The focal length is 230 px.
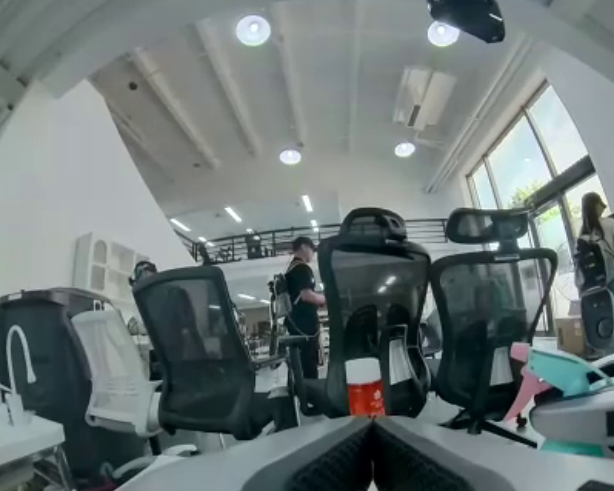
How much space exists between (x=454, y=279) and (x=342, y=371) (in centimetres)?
51.1

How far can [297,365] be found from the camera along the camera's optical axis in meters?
0.89

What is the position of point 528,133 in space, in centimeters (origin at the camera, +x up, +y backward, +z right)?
(227.0, -289.7, 365.1)

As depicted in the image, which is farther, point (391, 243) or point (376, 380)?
point (391, 243)

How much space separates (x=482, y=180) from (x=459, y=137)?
1273mm

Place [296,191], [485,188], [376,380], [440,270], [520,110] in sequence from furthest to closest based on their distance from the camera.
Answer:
[296,191] > [485,188] > [520,110] > [440,270] > [376,380]

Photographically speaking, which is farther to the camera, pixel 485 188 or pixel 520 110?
pixel 485 188

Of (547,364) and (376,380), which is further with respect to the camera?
(376,380)

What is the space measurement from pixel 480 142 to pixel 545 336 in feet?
12.85

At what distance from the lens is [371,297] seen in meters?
0.79

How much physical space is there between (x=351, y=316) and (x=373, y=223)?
1.136ft

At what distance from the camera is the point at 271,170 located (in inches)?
244.26

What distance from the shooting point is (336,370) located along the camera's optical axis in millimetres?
705

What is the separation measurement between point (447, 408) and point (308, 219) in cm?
563.2

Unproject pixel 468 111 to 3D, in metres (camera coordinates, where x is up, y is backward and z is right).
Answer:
(2.708, -3.574, 2.803)

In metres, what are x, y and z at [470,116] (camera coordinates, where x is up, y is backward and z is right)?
(2.562, -3.499, 2.775)

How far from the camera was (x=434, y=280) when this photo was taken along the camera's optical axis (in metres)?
0.72

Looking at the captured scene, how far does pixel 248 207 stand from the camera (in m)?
6.44

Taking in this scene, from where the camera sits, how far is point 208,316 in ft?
2.55

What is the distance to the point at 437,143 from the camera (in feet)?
15.64

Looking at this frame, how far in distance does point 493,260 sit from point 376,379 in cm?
60.8

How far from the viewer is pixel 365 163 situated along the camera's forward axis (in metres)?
5.81

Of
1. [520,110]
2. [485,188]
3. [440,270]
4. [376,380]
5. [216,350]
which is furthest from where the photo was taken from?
[485,188]
